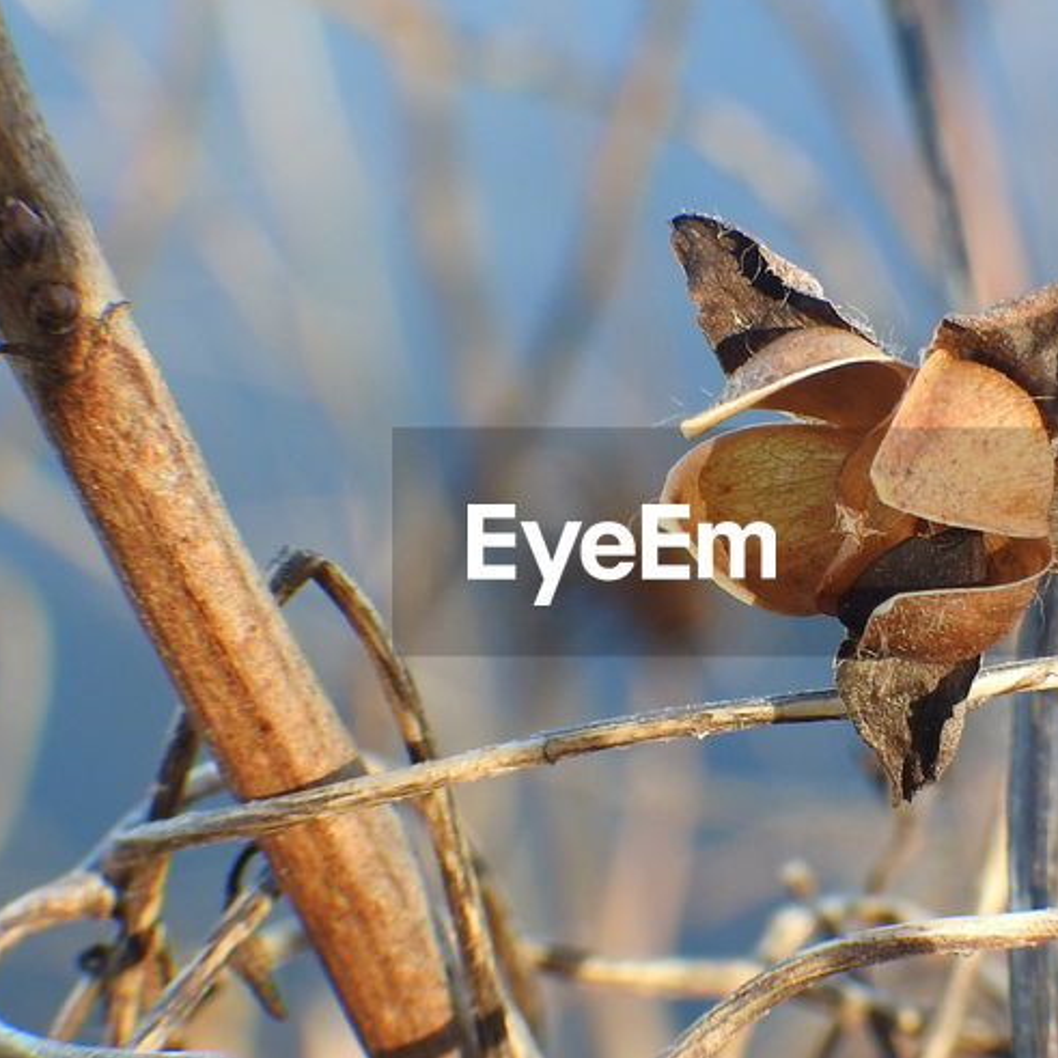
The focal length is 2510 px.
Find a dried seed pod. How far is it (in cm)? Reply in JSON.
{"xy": [912, 479], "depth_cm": 6.0}
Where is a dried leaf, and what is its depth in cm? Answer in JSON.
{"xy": [927, 645], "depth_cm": 6.1}
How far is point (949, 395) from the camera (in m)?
0.06
